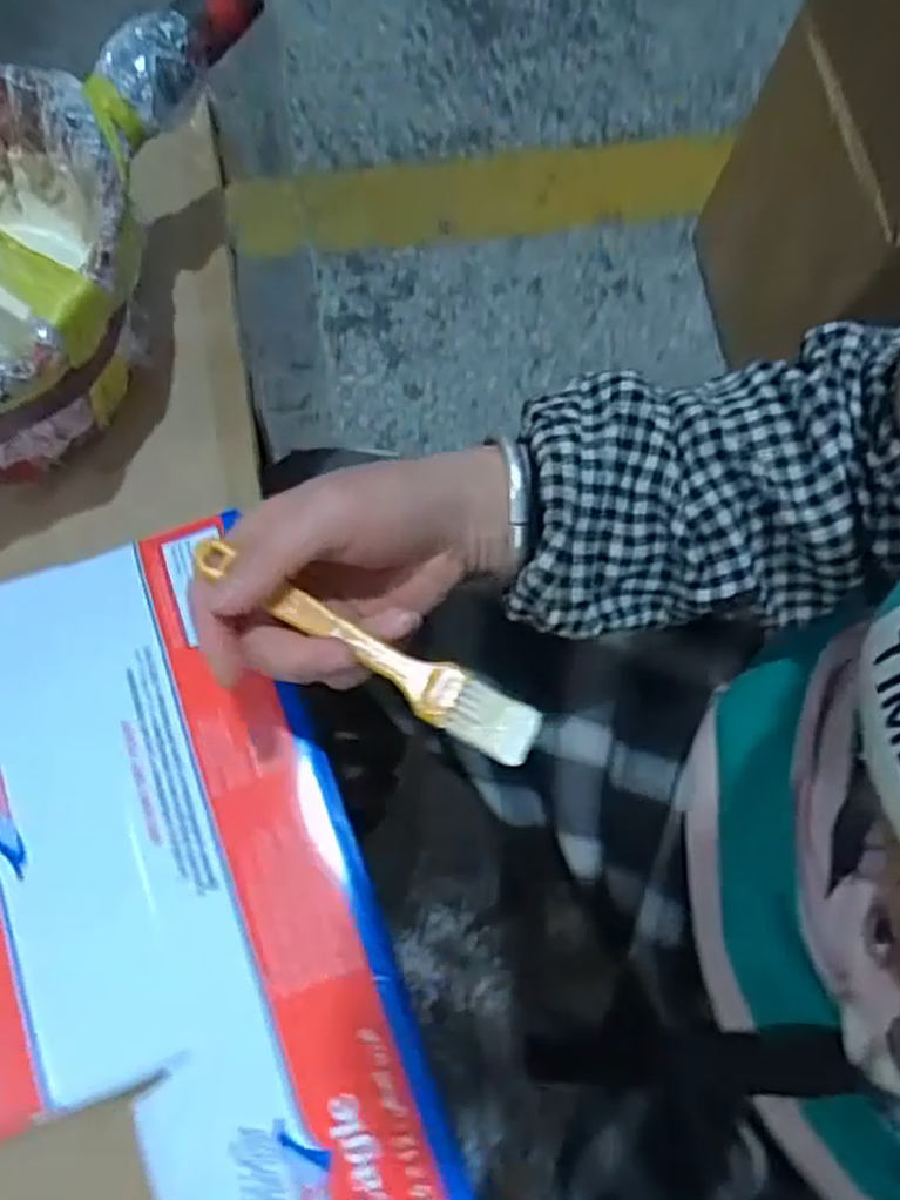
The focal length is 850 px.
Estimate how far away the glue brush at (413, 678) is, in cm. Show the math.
Opposite edges: (194, 557), (533, 745)
True span across the line of sight ≈ 14.1 cm
Span in pixels = √((533 - 194)² + (745 - 557)²) = 388 px
Distance = focal length × true span / span in pixels = 850 × 14.1 / 388 = 30.9 cm
